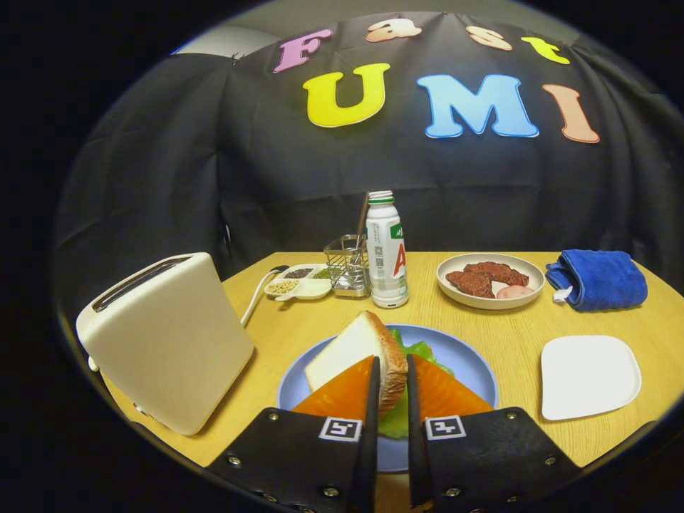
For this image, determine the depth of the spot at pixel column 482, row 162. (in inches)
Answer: 21in.
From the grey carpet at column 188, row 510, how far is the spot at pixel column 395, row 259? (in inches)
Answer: I'd need a view that shows the grey carpet, and this one doesn't.
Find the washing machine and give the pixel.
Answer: I can't find the washing machine in this picture.
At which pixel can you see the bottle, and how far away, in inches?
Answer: column 385, row 249, 13in
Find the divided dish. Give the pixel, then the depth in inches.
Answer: column 300, row 283, 19in
